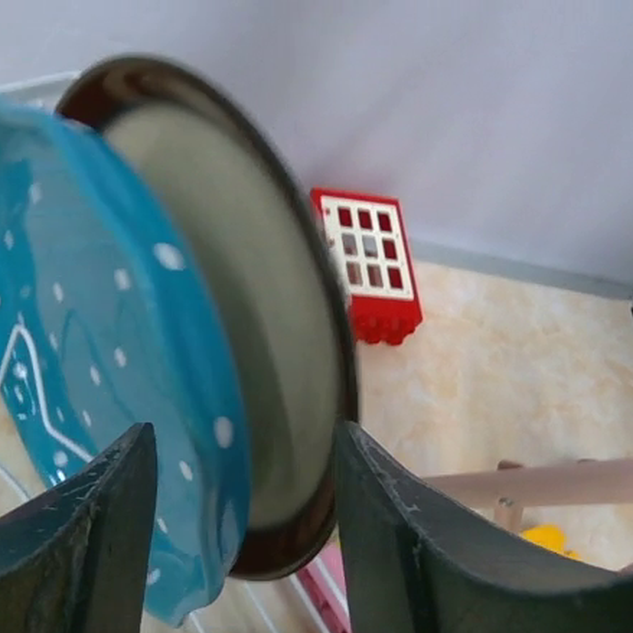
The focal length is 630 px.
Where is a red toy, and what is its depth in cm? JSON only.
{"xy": [364, 222], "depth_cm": 41.3}
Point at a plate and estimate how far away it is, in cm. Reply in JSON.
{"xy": [87, 291], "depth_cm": 21.1}
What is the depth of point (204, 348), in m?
0.17
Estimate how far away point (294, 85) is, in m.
0.37
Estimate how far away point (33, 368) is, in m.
0.27
